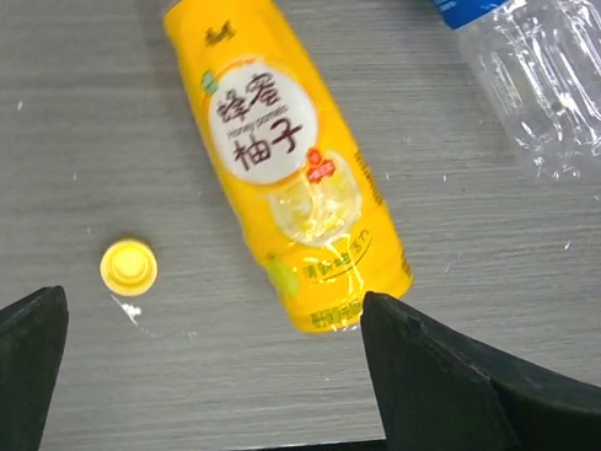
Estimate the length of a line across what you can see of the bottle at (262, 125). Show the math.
True size: about 6.2 cm
Edge pixels: (208, 152), (330, 94)
Apparent size = sqrt((330 - 208)^2 + (152 - 94)^2) = 135 px
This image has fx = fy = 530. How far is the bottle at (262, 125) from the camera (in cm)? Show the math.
Depth = focal length * true size / apparent size = 530 * 6.2 / 135 = 24.3 cm
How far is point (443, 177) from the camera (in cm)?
30.7
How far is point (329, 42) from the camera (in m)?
0.282
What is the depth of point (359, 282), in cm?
25.0
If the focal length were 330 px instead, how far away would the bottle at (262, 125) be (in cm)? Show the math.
Depth = focal length * true size / apparent size = 330 * 6.2 / 135 = 15.2 cm
